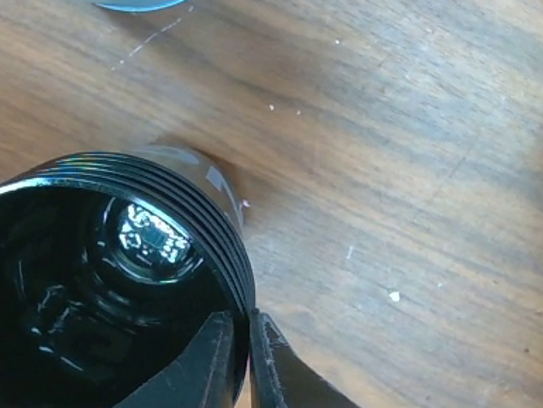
how about the point at [64, 19], is it farther than 6 in from the camera -> Yes.
Guess how far the point at [450, 36] is from the lens. Measure in inches. Tell me briefly. -> Around 9.2 in.
If I'm looking through this camera, how far away is the point at [476, 244]? Measure in inches. Tell me briefly. -> Depth: 10.0 in.
how far away is the point at [459, 356] from the point at [540, 151]
Measure in inches. Tell me briefly. -> Roughly 4.1 in in a straight line.
